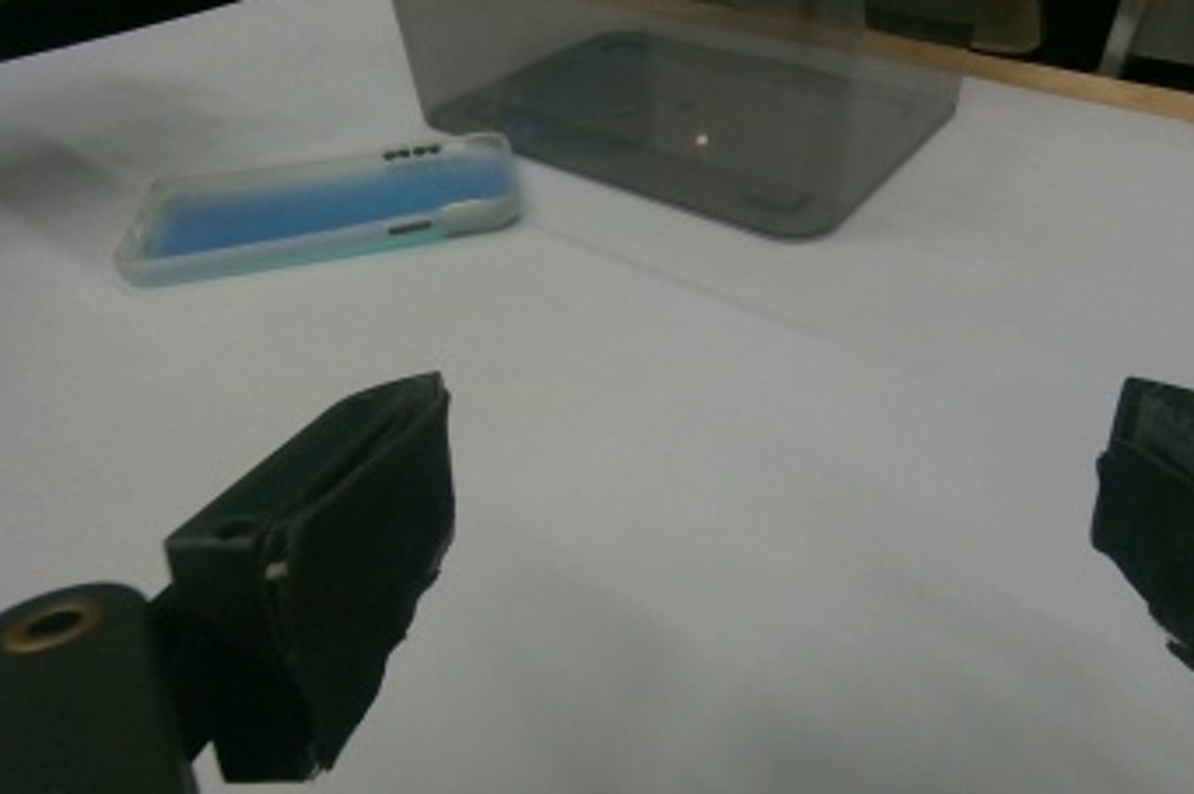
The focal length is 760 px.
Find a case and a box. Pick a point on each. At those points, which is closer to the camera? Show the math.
Case: at (313, 218), depth ≈ 30.6 cm
Box: at (691, 103), depth ≈ 27.3 cm
Comparison: 27.3 < 30.6
Closer: box
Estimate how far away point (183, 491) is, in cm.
20.2
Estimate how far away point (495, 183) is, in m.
0.325
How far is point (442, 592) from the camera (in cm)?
17.7
